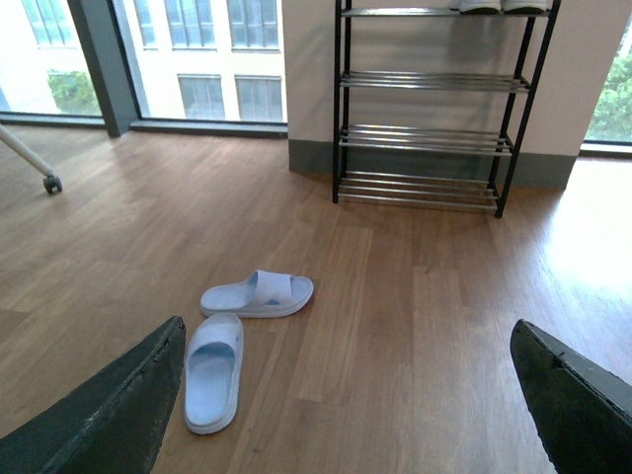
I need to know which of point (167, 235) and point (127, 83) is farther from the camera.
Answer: Farther: point (127, 83)
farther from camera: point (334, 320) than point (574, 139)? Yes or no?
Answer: no
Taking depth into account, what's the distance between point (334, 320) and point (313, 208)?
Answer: Best guess: 0.482 meters.
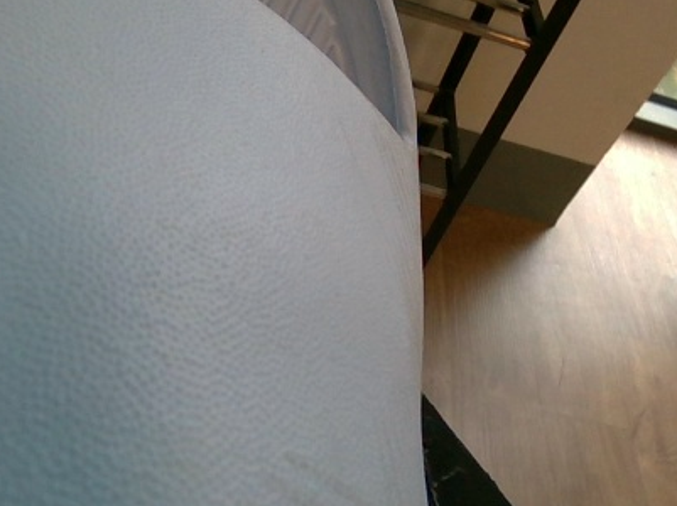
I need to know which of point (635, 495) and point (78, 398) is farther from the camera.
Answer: Farther: point (635, 495)
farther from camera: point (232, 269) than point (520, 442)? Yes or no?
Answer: no
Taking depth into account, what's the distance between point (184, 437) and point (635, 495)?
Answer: Best guess: 0.737 meters.
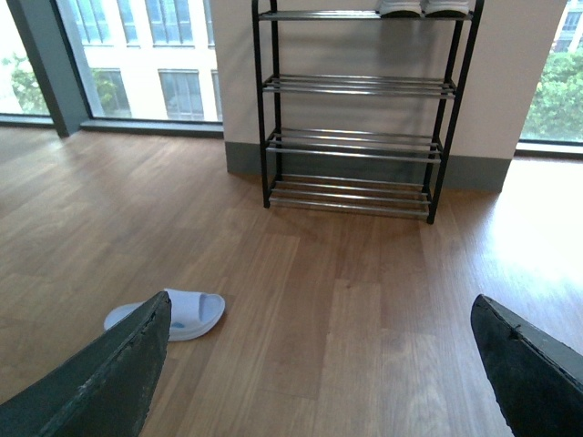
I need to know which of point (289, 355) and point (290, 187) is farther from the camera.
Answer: Farther: point (290, 187)
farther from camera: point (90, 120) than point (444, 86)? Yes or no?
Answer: yes
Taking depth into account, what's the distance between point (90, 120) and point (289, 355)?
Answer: Best guess: 1.592 meters.
